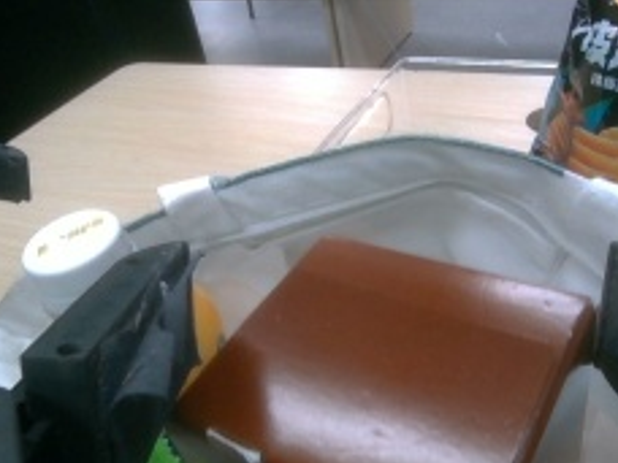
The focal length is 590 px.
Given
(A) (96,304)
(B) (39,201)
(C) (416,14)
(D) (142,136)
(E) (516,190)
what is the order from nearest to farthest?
(A) (96,304) < (E) (516,190) < (B) (39,201) < (D) (142,136) < (C) (416,14)

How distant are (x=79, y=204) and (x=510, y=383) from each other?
0.49 metres

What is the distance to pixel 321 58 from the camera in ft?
7.35

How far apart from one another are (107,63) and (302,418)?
1.70 m

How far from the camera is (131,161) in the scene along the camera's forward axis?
0.56 metres

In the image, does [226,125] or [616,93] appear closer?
[616,93]

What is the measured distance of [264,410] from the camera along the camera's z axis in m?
0.09

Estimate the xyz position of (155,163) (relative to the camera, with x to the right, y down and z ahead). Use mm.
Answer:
(-140, -62, 553)

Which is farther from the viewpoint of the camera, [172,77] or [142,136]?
[172,77]

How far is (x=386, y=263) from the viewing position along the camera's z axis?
11.8cm

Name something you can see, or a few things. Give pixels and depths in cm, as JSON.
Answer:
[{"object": "brown box", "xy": [391, 372], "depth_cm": 9.1}]

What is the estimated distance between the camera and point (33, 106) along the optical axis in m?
1.52

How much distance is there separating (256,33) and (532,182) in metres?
2.55

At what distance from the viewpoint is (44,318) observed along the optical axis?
0.28 meters

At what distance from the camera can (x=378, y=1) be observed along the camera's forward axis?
6.213ft

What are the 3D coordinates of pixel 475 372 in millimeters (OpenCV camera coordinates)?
(25, 21, 88)

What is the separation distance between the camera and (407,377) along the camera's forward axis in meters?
0.09

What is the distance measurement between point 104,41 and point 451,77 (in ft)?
4.14
